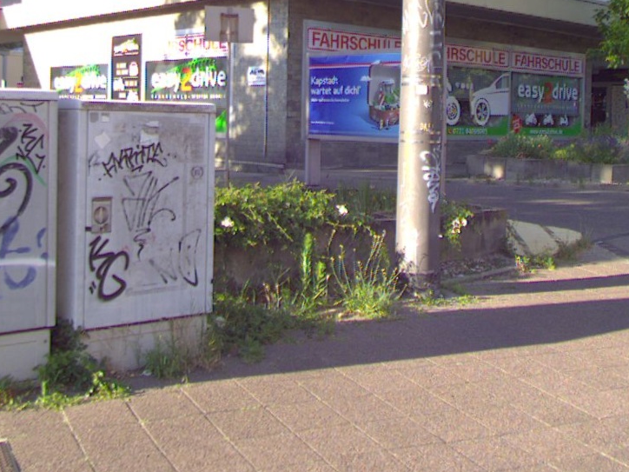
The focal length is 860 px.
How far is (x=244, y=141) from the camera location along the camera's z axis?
59.7 feet

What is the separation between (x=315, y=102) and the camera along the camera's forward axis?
9589mm

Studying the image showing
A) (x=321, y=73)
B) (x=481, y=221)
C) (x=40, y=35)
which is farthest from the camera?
(x=40, y=35)

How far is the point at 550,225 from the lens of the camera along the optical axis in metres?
9.30

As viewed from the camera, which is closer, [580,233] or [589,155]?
[580,233]

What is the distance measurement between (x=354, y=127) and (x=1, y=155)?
5.66m

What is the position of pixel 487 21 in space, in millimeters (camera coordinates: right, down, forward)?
(4291, -5131, 21268)

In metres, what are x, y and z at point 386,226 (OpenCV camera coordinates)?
(0.57, -0.09, 7.13)

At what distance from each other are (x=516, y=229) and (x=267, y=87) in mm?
9575

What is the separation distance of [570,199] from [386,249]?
6778mm

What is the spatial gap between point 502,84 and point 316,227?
16685 millimetres

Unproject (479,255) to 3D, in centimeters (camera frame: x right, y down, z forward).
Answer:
(144, 16, 782)

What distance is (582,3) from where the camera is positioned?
21574mm

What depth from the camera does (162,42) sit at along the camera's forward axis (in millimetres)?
20278

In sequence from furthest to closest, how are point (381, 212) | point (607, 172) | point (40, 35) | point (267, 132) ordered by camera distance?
point (40, 35), point (267, 132), point (607, 172), point (381, 212)

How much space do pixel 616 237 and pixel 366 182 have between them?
2652mm

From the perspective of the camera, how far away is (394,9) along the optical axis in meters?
18.9

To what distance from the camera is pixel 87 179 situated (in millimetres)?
4227

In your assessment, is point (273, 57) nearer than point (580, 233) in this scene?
No

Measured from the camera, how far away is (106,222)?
4.33 metres

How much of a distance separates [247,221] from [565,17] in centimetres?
1820

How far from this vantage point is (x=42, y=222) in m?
4.12

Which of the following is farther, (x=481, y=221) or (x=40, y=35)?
(x=40, y=35)
